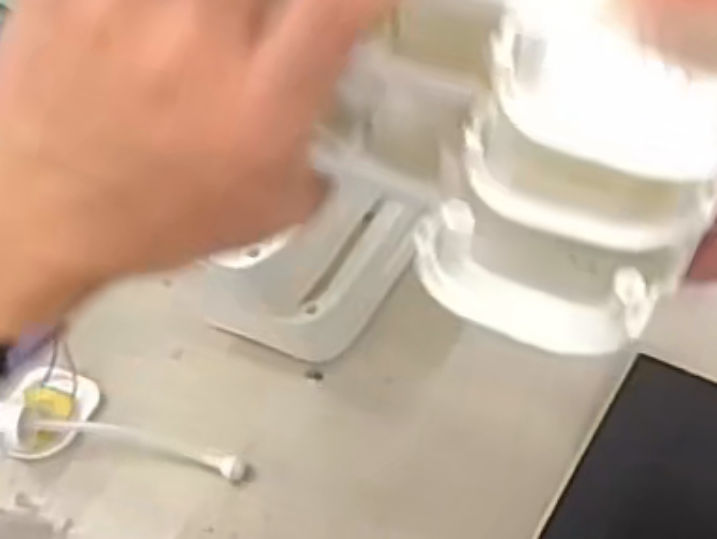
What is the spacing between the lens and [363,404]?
0.578 m

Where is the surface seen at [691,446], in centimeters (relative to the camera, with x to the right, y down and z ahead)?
(17.1, 9.0, 52.0)

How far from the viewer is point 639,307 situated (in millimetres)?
267

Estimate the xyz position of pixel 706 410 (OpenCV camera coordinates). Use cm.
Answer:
(17.9, 7.2, 52.3)

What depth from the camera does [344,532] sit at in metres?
0.555

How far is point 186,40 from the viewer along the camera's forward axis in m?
0.260

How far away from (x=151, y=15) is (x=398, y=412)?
0.351 m

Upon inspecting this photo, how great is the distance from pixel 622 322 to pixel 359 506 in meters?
0.319

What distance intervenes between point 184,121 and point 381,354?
32.9 centimetres

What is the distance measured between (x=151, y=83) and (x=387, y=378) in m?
0.338

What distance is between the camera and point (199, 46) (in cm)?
26.0

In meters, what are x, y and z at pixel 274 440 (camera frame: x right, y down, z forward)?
(-0.045, 0.094, 0.574)

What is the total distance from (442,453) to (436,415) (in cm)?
2.1

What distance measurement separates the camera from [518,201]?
273 millimetres

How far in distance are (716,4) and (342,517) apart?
0.373 metres

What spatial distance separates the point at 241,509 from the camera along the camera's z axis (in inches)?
22.19

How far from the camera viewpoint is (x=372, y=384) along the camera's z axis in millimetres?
580

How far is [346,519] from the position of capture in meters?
0.557
